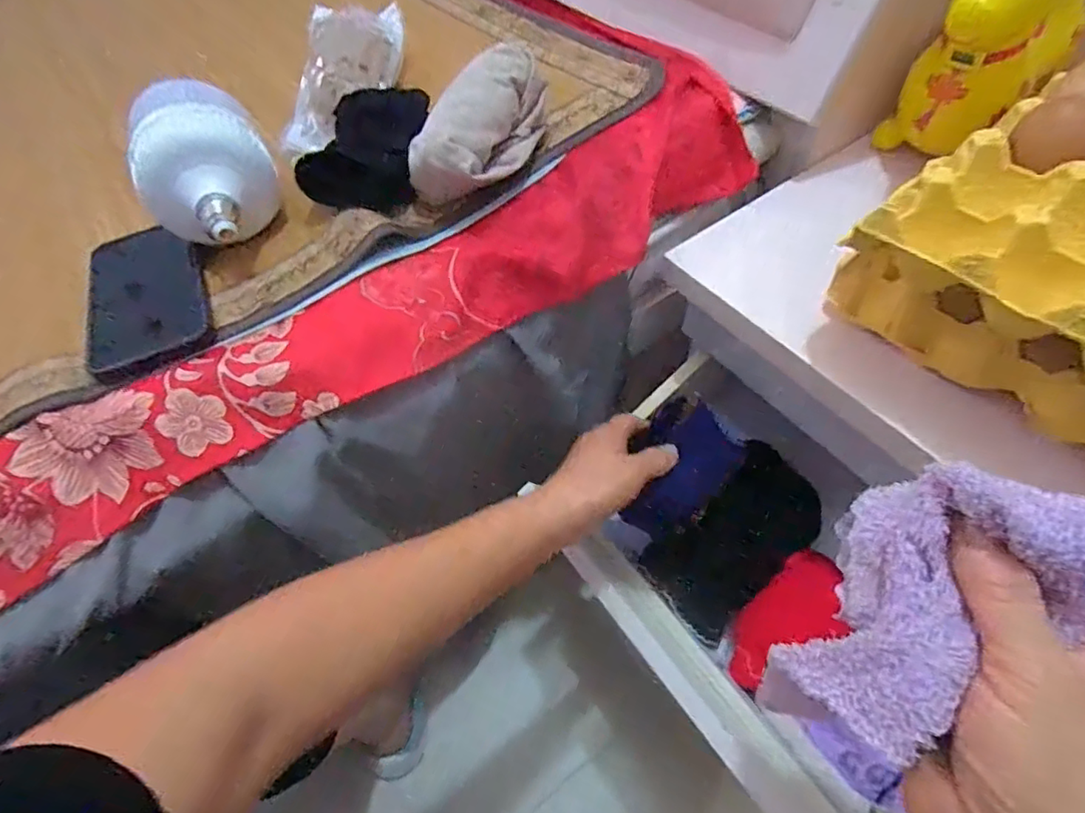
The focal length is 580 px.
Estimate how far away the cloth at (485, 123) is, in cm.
42.9
